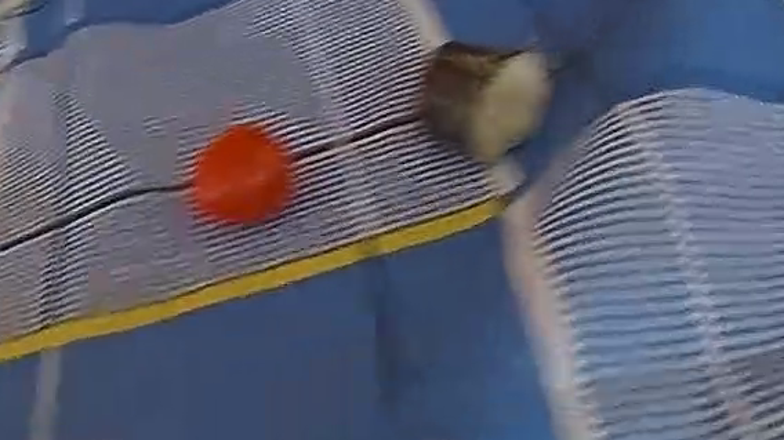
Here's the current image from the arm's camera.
width of the small red tomato @ (x=245, y=177)?
(a) 2.3 inches
(b) 1.1 inches
(c) 0.3 inches
(d) 0.6 inches

(b)

Need depth of the small red tomato @ (x=245, y=177) from the camera.
(a) 9.4 inches
(b) 1.4 inches
(c) 2.6 inches
(d) 4.9 inches

(a)

